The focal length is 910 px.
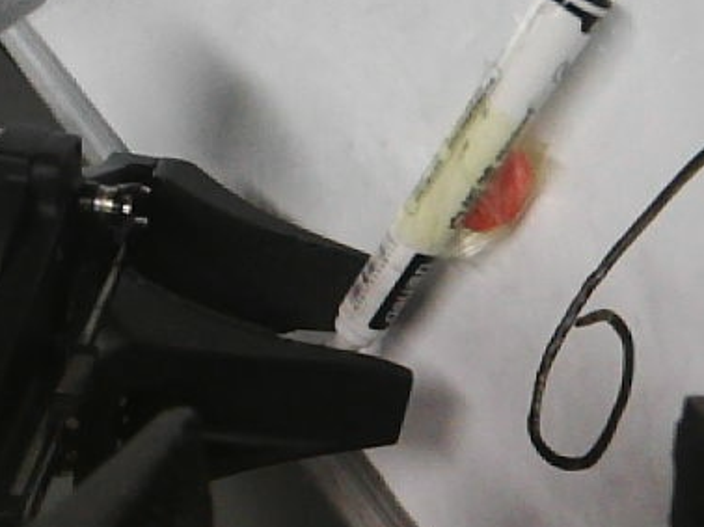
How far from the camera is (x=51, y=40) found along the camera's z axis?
17.29 inches

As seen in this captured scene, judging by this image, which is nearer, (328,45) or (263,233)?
(263,233)

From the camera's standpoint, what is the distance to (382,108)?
0.283 m

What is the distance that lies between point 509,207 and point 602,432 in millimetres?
62

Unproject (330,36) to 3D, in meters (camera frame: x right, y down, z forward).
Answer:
(-0.007, -0.075, 0.301)

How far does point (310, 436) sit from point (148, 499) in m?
0.125

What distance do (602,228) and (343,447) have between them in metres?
0.084

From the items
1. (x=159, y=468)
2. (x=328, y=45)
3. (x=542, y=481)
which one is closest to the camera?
(x=159, y=468)

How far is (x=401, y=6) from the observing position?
0.277m

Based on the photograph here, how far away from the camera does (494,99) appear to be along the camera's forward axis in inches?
8.68

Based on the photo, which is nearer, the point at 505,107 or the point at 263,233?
the point at 505,107

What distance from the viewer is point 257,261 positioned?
0.860 feet

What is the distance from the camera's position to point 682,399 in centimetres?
21.2

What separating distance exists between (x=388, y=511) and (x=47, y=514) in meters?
0.196

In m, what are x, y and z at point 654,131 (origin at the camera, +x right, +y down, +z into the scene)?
(0.074, -0.032, 0.215)

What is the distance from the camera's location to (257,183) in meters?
0.328

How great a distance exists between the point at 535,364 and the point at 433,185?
0.056m

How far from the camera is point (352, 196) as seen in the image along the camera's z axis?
292 mm

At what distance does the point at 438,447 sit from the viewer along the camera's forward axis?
0.267 metres

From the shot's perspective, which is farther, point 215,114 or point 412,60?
point 215,114

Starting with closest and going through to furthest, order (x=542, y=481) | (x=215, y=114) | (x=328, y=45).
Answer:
(x=542, y=481)
(x=328, y=45)
(x=215, y=114)

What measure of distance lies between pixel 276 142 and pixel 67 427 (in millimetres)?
156

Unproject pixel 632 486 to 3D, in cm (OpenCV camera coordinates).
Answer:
(6.9, 5.5, 22.2)
